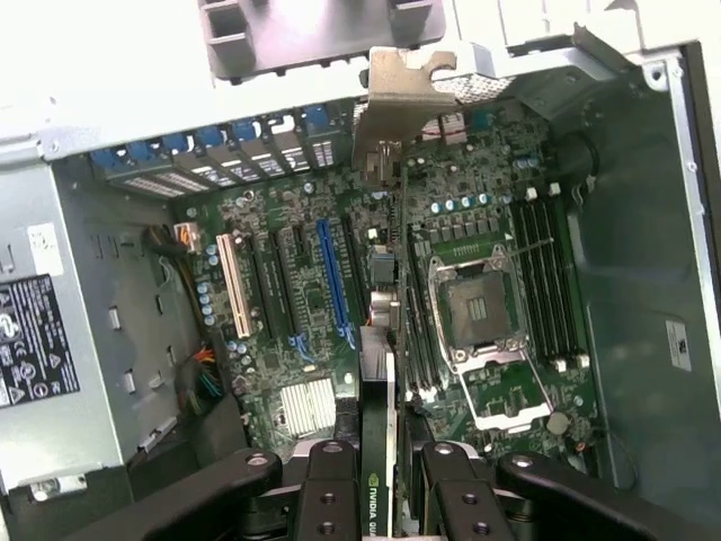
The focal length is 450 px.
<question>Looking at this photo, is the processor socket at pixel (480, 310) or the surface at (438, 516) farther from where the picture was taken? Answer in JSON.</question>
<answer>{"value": "processor socket at pixel (480, 310)"}</answer>
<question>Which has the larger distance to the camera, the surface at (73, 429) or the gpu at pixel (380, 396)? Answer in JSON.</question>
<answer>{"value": "surface at (73, 429)"}</answer>
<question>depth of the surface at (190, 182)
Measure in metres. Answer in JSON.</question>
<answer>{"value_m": 0.321}</answer>
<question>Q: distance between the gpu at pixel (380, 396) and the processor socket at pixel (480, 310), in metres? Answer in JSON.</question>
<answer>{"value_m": 0.268}</answer>
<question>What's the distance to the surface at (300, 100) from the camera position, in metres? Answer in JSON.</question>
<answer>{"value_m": 0.223}</answer>
